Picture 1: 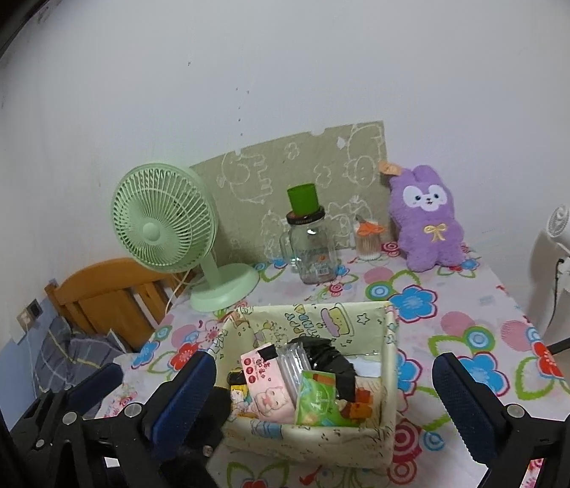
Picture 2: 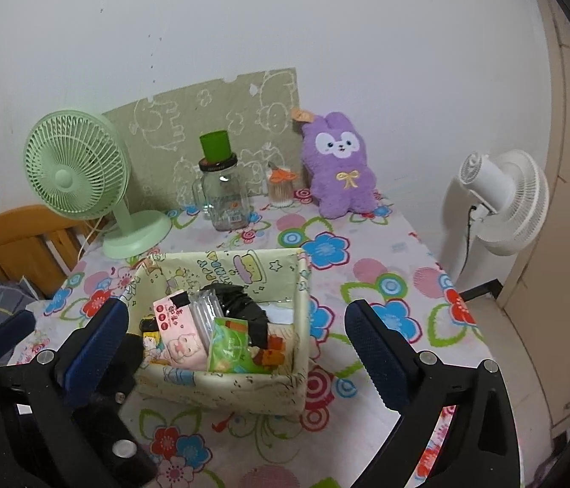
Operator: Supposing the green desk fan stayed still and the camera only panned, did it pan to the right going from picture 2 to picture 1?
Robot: No
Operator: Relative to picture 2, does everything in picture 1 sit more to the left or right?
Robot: Right
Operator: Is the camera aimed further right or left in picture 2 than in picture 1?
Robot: Right
